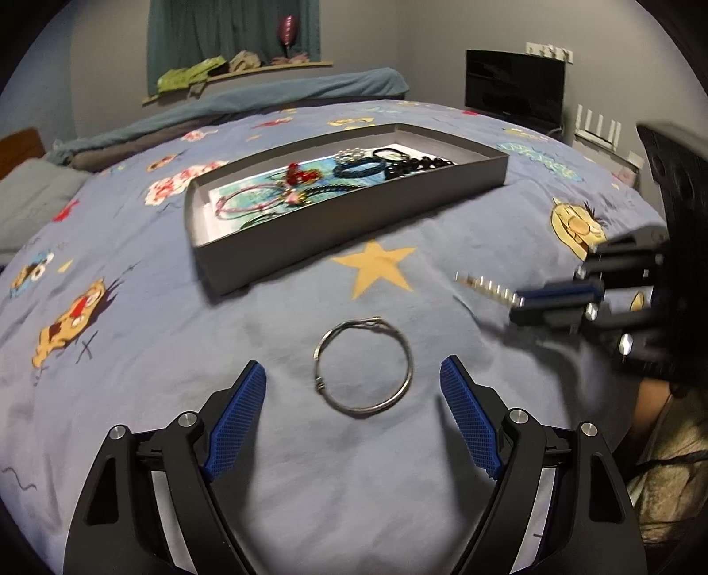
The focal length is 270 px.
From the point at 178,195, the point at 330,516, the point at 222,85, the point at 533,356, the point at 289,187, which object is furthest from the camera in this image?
the point at 222,85

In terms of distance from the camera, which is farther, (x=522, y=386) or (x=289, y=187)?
(x=289, y=187)

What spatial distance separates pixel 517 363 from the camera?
0.431 ft

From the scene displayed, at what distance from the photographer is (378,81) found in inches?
41.08

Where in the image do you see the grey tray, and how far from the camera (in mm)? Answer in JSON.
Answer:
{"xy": [354, 230], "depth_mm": 177}

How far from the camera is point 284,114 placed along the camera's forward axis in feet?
2.718

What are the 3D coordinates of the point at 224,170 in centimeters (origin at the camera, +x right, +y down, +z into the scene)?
(-14.8, -13.9, 26.5)

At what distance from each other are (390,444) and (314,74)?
2.594 m

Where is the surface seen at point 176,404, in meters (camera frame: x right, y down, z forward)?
(-0.081, 0.052, 0.098)

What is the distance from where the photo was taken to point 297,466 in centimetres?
9.5

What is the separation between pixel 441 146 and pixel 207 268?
1.000 feet

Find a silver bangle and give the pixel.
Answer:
(363,367)

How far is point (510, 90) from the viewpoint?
107.1 centimetres

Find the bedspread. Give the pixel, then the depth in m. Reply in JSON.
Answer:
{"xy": [133, 398], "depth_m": 0.092}

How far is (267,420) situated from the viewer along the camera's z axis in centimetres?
10.5

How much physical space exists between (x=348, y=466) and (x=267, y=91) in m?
1.326

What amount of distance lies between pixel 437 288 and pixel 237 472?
0.471 feet

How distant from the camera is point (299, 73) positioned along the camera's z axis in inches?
68.11

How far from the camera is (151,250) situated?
196 mm

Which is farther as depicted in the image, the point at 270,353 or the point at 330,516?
the point at 270,353
